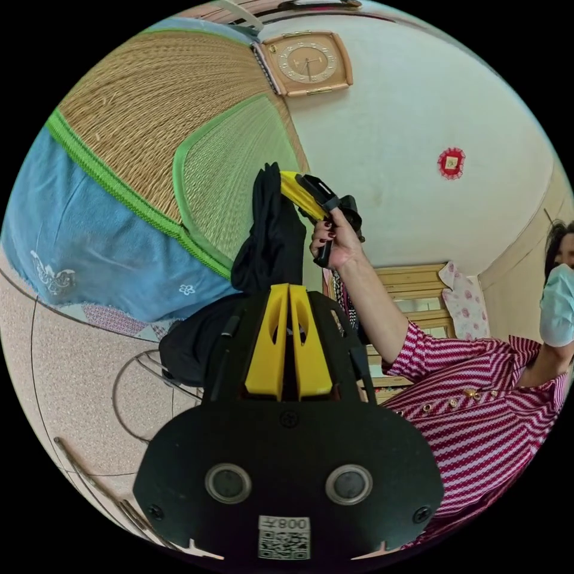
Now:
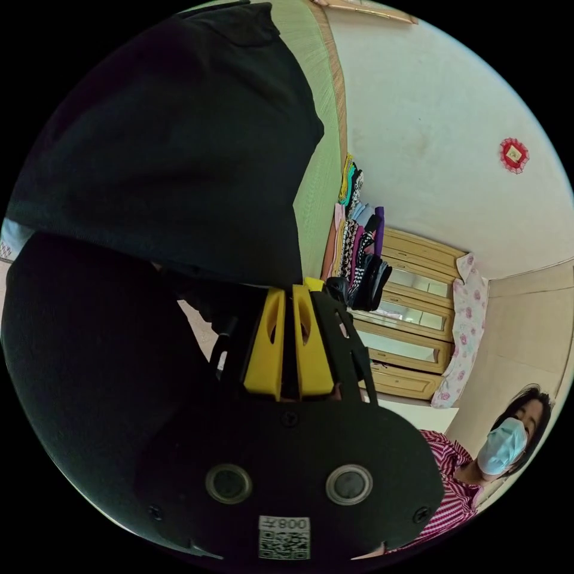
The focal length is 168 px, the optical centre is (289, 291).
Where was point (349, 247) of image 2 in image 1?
[340, 296]
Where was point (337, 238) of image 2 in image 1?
[329, 290]
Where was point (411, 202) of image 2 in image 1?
[382, 242]
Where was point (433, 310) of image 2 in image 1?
[434, 324]
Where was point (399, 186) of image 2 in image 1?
[369, 233]
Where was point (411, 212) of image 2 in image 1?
[385, 250]
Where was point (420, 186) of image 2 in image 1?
[385, 227]
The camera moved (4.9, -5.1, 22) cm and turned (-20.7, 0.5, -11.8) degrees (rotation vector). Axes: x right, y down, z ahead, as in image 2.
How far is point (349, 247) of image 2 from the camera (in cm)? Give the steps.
Match in image 1: (340, 296)
Lens distortion: small
Without the rotation = (340, 296) rotated by (20.7, -0.5, 11.8) degrees = (345, 245)
Disparity in x = 345 - 349 = -4 px, too small to triangulate
Depth ~ 80.4 cm
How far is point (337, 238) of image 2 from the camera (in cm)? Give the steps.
Match in image 1: (329, 290)
Lens distortion: small
Without the rotation = (329, 290) rotated by (20.7, -0.5, 11.8) degrees = (336, 236)
Disparity in y = 236 - 238 = -2 px, too small to triangulate
Depth ~ 85.1 cm
